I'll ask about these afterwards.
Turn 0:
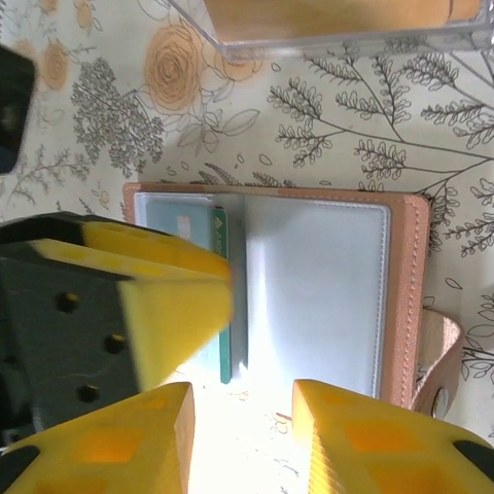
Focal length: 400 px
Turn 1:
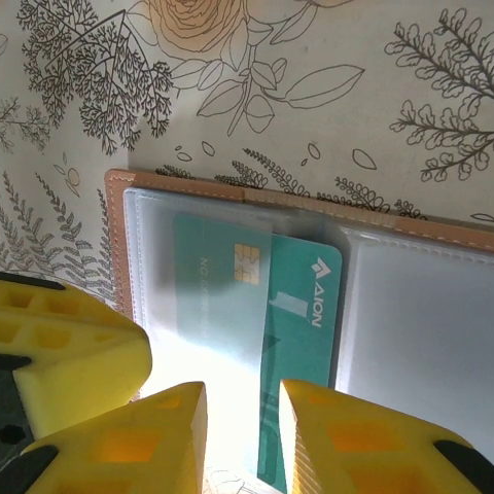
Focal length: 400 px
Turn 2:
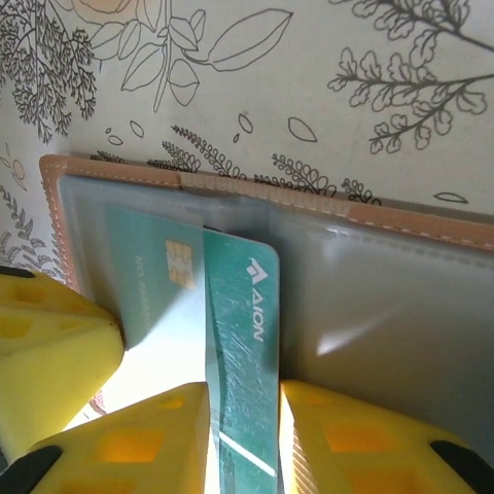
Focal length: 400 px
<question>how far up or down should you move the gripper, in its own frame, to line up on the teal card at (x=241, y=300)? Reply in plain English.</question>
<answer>It's 1.0 inches up.</answer>
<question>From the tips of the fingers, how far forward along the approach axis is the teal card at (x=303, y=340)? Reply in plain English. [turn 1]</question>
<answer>It's 0.9 inches.</answer>
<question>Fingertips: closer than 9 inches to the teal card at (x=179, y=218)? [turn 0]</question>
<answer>yes</answer>
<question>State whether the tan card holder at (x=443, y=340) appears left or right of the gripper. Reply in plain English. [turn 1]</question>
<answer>My answer: right.</answer>
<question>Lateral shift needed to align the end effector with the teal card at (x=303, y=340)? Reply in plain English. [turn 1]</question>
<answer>About 0.7 inches right.</answer>
